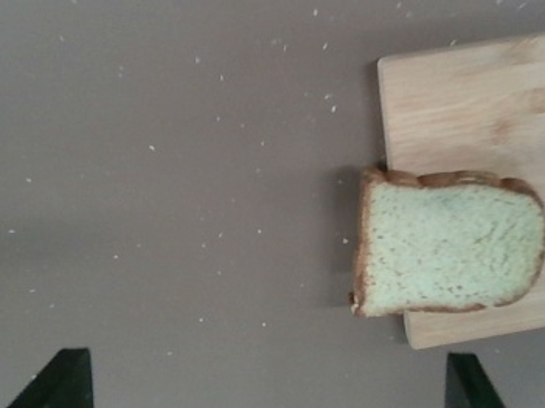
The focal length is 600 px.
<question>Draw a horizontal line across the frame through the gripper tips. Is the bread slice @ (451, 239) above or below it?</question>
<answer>above</answer>
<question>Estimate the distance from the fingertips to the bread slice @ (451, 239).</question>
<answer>296 millimetres</answer>
